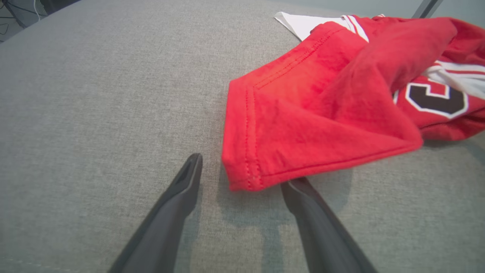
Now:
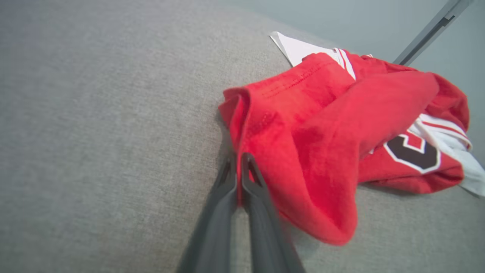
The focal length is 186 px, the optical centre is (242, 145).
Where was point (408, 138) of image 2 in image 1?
[430, 87]
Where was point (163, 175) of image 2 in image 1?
[202, 156]
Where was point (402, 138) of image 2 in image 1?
[424, 88]
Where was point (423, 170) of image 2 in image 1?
[450, 115]
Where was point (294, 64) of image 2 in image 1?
[302, 39]
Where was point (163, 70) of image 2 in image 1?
[184, 68]
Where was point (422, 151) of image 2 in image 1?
[447, 96]
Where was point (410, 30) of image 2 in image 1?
out of view
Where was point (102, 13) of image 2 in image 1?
[121, 31]
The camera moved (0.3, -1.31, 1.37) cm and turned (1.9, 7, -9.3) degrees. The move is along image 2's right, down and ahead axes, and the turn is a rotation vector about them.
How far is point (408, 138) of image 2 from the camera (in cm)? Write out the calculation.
Match in image 1: (430, 87)
Lens distortion: too large to triangulate
Estimated depth ≈ 14.9 cm
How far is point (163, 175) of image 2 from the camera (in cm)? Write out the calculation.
Match in image 1: (202, 156)
Lens distortion: small
With the camera's turn undone = (202, 156) rotated by (-1.9, -7, 9.3) degrees = (176, 154)
Parallax in y = 154 − 175 = -21 px
Pixels from centre = 154 − 145 = 9 px
Depth = (focal length × move down − pixels from centre × move ahead) / parallax = (186 × (-1.31) − 9 × 1.37) / (-21) = (-243.66 − 12.33) / (-21) = -255.99 / (-21) = 12.2 cm
